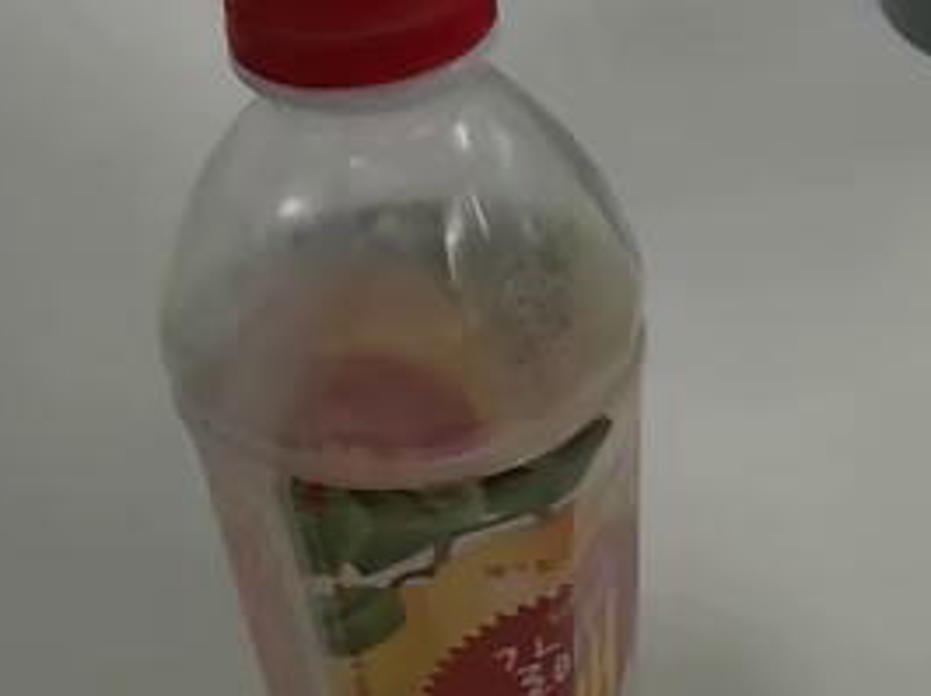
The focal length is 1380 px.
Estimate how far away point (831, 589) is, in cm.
34.0
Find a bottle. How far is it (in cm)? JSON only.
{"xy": [404, 354], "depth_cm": 16.6}
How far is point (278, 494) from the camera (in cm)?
18.0
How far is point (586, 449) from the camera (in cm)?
18.3
